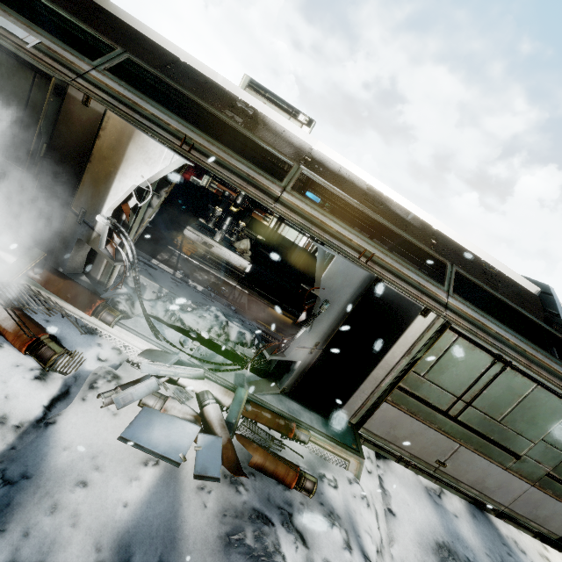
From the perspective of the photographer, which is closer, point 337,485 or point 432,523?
point 337,485

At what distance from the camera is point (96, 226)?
425 centimetres

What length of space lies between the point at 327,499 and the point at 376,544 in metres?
0.89

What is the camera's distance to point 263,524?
9.97 feet

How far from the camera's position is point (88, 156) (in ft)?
13.7

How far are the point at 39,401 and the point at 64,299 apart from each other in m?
1.63

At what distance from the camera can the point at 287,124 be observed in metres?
6.85

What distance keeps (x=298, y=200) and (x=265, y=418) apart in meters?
3.64

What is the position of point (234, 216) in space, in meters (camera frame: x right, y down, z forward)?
(-1.88, -2.59, 11.27)

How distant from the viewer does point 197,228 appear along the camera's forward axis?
450 inches

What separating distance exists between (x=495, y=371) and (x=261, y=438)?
13.9ft

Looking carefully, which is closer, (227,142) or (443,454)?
(443,454)

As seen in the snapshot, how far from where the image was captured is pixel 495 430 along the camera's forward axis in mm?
5297

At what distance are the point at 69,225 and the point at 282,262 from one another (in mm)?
9433

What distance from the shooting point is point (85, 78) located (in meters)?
4.41

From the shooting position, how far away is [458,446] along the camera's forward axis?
5441mm

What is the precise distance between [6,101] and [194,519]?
6188 millimetres

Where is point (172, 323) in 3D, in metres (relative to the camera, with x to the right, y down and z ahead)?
(-2.00, 0.78, 5.17)

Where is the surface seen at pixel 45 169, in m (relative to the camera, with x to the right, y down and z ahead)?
(-3.89, -1.85, 4.64)

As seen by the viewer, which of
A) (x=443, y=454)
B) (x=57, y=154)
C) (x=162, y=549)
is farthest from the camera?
(x=443, y=454)

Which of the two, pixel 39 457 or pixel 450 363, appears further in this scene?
pixel 450 363

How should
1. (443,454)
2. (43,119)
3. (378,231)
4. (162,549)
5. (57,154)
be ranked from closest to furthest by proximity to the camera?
(162,549)
(43,119)
(57,154)
(443,454)
(378,231)

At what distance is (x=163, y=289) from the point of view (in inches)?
238
